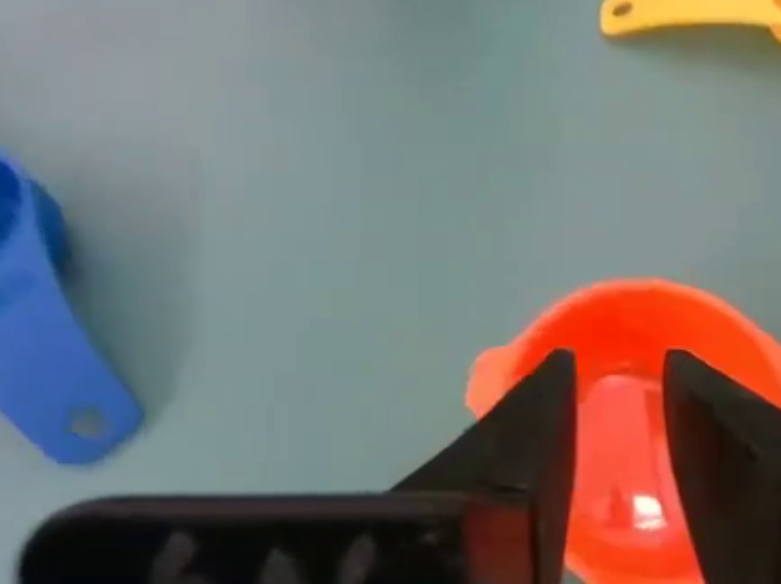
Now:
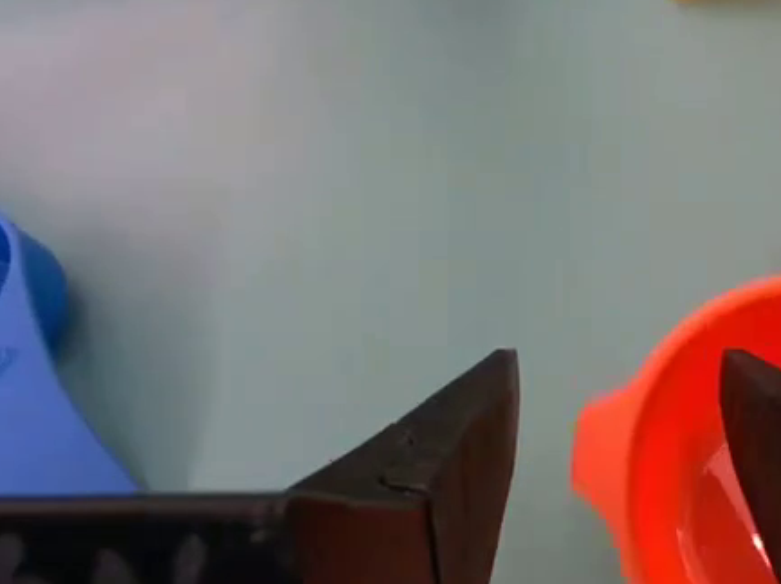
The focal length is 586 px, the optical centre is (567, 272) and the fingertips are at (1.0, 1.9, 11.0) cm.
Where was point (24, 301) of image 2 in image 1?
[39, 237]
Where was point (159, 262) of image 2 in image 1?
[148, 211]
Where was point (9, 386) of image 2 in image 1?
[12, 311]
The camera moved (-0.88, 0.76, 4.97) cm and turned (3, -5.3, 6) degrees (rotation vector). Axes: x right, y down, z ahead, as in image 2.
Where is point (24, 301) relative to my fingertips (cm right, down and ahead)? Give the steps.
Match in image 1: (39, 237)
Lens distortion: small
Without the rotation = (39, 237) rotated by (-3, 5.3, -6) degrees = (130, 318)
Parallax in x = 130 − 24 = 106 px
Pixels from centre = 130 − 567 = -437 px
Depth = (focal length × move right − pixels from centre × move ahead) ÷ parallax = (586 × (-0.88) − (-437) × 4.97) ÷ 106 = (-515.68 − (-2171.89)) ÷ 106 = 1656.21 ÷ 106 = 15.6 cm
Right of the camera ≈ -14.7 cm
Down from the camera ≈ 0.8 cm
Offset = (right, down, depth) − fingertips = (-14.7, 0.8, 15.6) − (1.0, 1.9, 11.0) = (-15.7, -1.1, 4.6) cm
Between the fingers? no
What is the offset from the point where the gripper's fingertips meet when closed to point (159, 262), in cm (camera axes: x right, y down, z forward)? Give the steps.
Match in image 1: (148, 211)
Lens distortion: small
Without the rotation = (148, 211) rotated by (-3, 5.3, -6) degrees = (224, 283)
Parallax in x = 224 − 159 = 65 px
Pixels from centre = 224 − 567 = -343 px
Depth = (focal length × move right − pixels from centre × move ahead) ÷ parallax = (586 × (-0.88) − (-343) × 4.97) ÷ 65 = (-515.68 − (-1704.71)) ÷ 65 = 1189.03 ÷ 65 = 18.3 cm
Right of the camera = (x − centre x) × depth ÷ focal length = (159 − 567) × 18.3 ÷ 586 = -12.7 cm
Down from the camera = (y − centre y) × depth ÷ focal length = (262 − 272) × 18.3 ÷ 586 = -0.3 cm
Offset = (right, down, depth) − fingertips = (-12.7, -0.3, 18.3) − (1.0, 1.9, 11.0) = (-13.7, -2.2, 7.3) cm
Between the fingers? no
